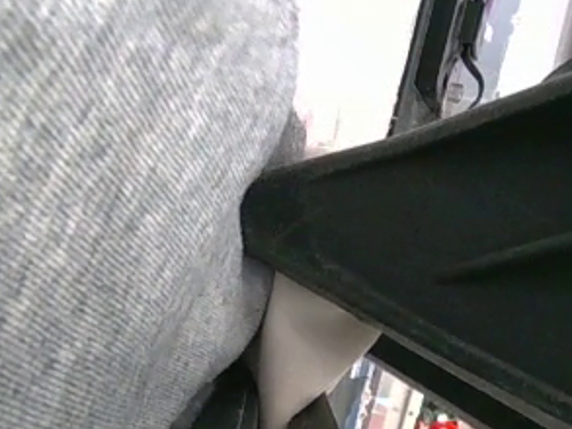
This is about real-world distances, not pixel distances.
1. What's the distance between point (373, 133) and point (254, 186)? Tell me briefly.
Point (373, 133) and point (254, 186) sit about 0.134 m from each other.
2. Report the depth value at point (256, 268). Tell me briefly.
The scene depth at point (256, 268) is 0.127 m.
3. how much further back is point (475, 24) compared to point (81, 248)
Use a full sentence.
Compared with point (81, 248), point (475, 24) is farther from the lens by 0.282 m.
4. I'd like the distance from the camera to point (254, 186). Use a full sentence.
From where the picture was taken, point (254, 186) is about 0.124 m away.
